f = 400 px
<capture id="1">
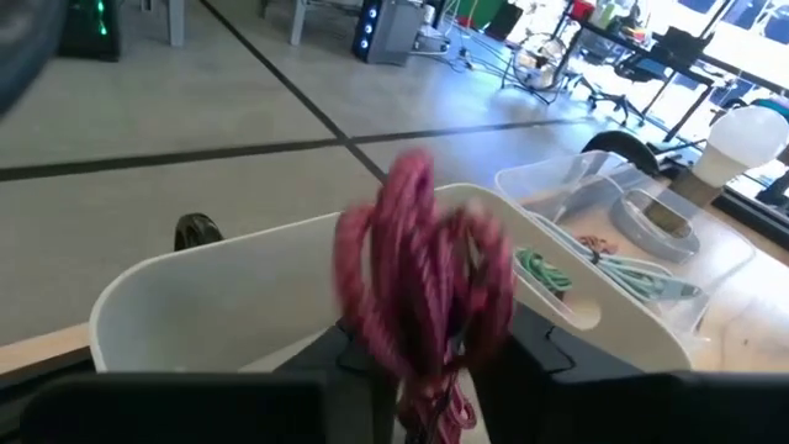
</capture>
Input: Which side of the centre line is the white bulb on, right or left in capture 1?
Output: Right
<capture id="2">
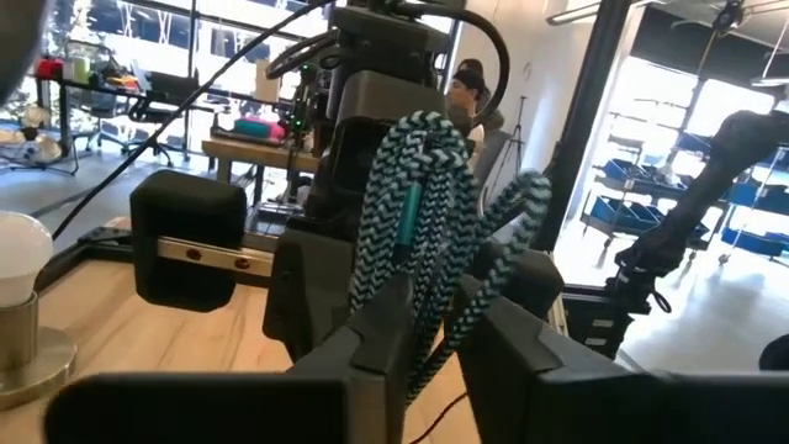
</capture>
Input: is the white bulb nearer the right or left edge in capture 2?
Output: Left
